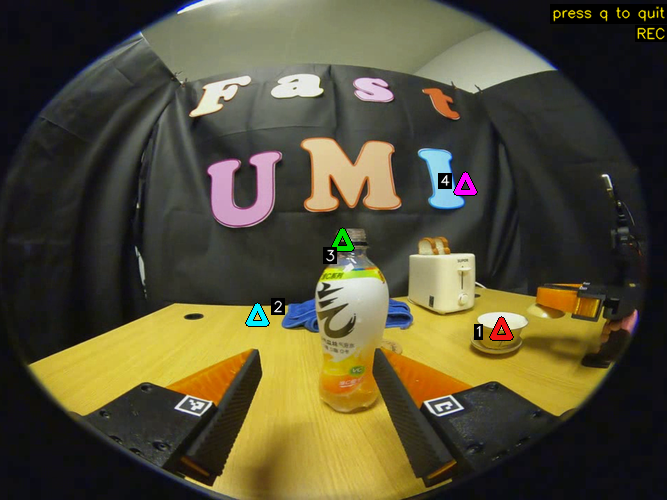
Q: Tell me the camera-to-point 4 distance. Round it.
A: Roughly 30 inches.
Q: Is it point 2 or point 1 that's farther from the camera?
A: Point 2 lies farther out.
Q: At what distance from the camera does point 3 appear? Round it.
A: Point 3 sits about 7 inches away.
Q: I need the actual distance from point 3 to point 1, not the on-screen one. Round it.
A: My estimate is 11 inches.
